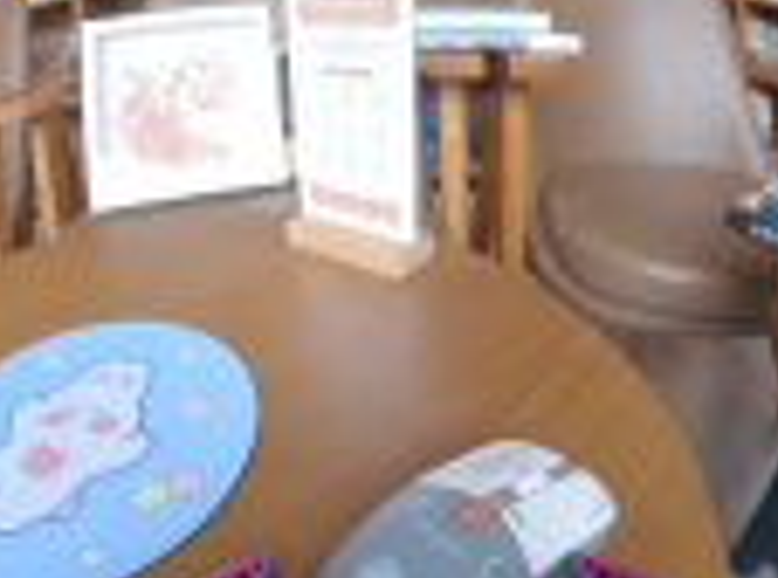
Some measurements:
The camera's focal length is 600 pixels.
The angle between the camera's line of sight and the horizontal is 30 degrees.
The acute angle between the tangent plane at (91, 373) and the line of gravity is 89 degrees.
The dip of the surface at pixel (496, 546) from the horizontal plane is 13 degrees.
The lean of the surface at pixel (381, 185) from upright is 0 degrees.
